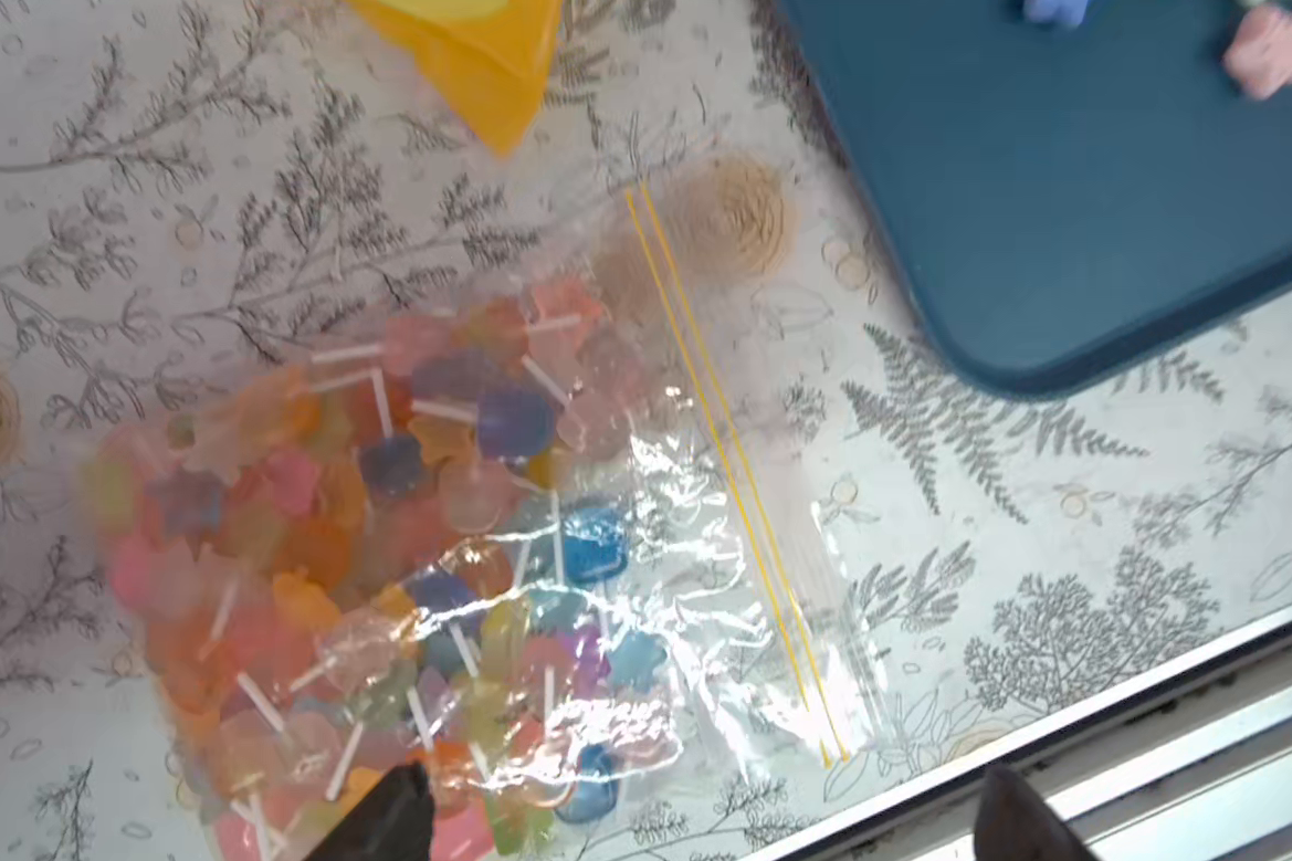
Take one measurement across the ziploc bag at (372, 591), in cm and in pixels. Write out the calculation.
Real size ≈ 19.9 cm
Endpoints: (148, 663), (784, 459)
Apparent size = √((784 - 148)² + (663 - 459)²) = 668 px
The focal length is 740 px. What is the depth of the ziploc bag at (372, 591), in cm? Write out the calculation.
Distance = focal length × real size / apparent size = 740 × 19.9 / 668 = 22.0 cm
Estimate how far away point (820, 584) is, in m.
0.238
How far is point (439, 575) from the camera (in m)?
0.224
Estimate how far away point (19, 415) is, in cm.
24.3
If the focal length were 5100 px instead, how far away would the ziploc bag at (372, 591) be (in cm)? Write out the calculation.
Distance = focal length × real size / apparent size = 5100 × 19.9 / 668 = 151.9 cm
